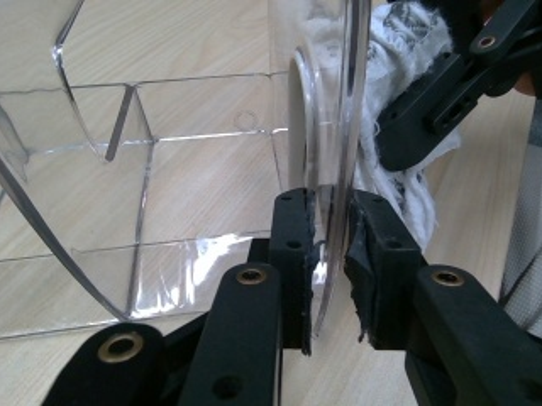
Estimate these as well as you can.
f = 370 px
- the surface at column 298, row 334 observed depth (millimetres): 79
- more distant: the surface at column 419, row 349 or the surface at column 80, row 298: surface at column 80, row 298
- the surface at column 449, row 76 to the surface at column 383, row 100 straight line (millimetres): 23
- the surface at column 383, row 100 vs the surface at column 217, row 227 nearer: surface at column 383, row 100
- the surface at column 449, row 76 depth value (millimetres): 116
- the surface at column 193, row 76 range from camera (millimetres): 289
